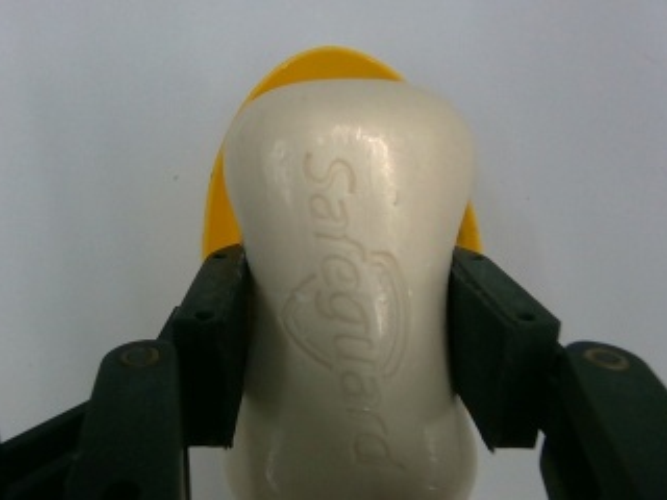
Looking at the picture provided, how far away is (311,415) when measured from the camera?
0.235 ft

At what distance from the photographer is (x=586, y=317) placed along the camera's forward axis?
191 millimetres

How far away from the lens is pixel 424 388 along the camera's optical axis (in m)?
0.075

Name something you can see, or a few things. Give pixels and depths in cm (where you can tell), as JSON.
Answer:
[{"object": "yellow dish", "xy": [322, 65]}, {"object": "cream soap bar", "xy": [353, 303], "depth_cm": 7.1}]

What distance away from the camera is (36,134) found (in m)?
0.163

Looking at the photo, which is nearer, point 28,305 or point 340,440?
point 340,440

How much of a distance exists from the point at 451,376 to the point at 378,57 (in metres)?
0.143

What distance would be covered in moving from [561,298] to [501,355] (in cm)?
14.1

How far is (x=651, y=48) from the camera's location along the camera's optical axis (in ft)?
0.654

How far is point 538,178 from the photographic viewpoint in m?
0.191

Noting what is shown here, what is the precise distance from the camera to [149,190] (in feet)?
0.554

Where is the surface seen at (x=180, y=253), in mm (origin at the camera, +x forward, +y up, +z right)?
(170, -1, -59)

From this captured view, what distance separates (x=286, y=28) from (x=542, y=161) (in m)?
0.117

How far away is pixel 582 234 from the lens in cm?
19.2

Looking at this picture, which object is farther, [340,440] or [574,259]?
[574,259]

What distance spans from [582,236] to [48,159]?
21.3 centimetres

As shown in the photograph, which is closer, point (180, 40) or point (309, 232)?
point (309, 232)

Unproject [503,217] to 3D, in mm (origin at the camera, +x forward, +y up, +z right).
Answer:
(188, 13, 68)
